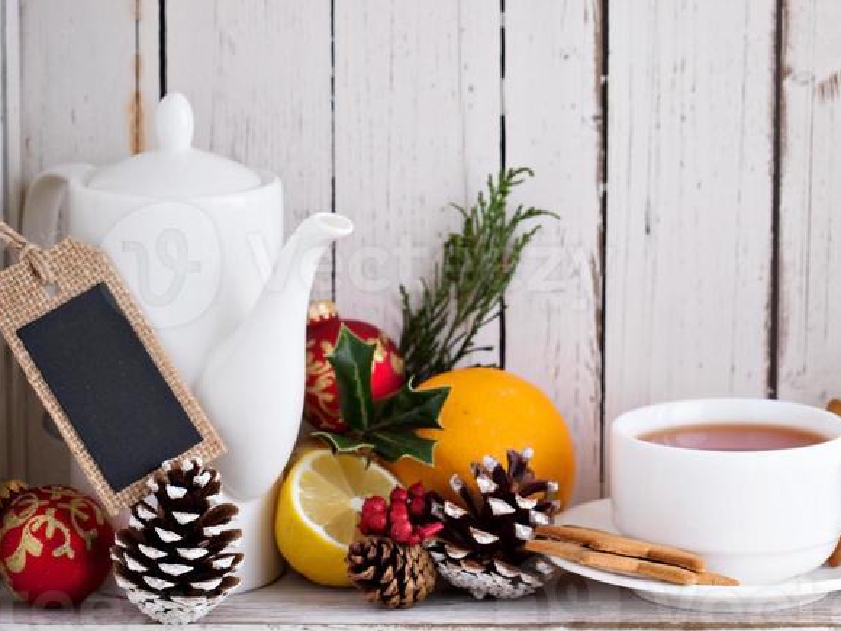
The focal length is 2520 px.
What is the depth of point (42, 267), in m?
1.022
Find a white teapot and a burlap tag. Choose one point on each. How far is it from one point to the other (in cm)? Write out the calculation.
White teapot: at (209, 295), depth: about 103.7 cm
Burlap tag: at (50, 295), depth: about 102.3 cm
Offset in the image plane: about 6.4 cm
Depth offset = 103.7 - 102.3 = 1.4 cm
Distance = sqrt(offset in the image plane^2 + depth offset^2) = sqrt(6.4^2 + 1.4^2) = 6.6 cm
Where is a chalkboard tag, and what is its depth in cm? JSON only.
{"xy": [92, 363], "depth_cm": 102.2}
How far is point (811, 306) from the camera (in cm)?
115.1
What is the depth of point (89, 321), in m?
1.023
